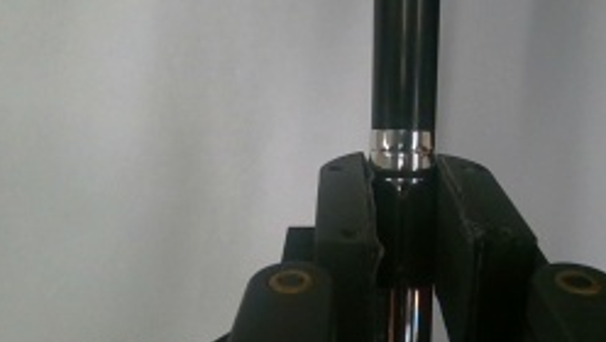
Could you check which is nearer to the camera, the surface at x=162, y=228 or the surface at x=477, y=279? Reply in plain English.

The surface at x=477, y=279 is closer.

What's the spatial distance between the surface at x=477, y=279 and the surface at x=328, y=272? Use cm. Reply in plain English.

Roughly 2.1 centimeters.

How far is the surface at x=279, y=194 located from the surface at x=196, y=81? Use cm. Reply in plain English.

4.8 centimeters or so.

